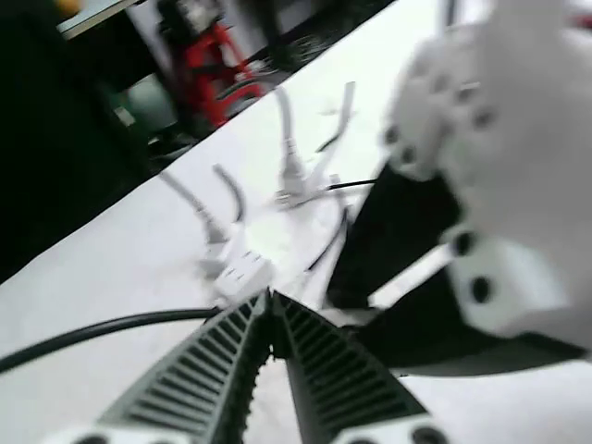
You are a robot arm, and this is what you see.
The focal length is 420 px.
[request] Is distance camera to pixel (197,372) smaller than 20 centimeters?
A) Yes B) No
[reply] A
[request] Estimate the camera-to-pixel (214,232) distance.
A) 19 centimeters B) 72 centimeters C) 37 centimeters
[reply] C
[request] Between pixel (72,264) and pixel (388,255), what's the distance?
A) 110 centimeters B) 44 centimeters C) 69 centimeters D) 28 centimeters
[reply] B
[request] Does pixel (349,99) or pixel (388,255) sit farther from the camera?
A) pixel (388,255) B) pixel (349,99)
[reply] B
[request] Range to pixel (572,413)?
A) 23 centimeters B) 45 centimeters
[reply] A
